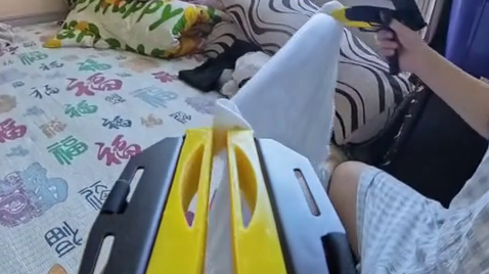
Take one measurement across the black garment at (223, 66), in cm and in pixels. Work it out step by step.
Physical span ≈ 33.3 cm
Endpoints: (190, 85), (257, 47)
Apparent span = sqrt((257 - 190)^2 + (85 - 47)^2) = 77 px
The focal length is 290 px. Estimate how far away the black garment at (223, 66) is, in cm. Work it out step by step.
Depth = focal length * physical span / apparent span = 290 * 33.3 / 77 = 125.4 cm
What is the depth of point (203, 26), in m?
1.553
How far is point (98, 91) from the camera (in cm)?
101.4
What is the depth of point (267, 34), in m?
1.145
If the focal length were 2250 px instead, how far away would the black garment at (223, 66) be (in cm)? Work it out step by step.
Depth = focal length * physical span / apparent span = 2250 * 33.3 / 77 = 973.1 cm
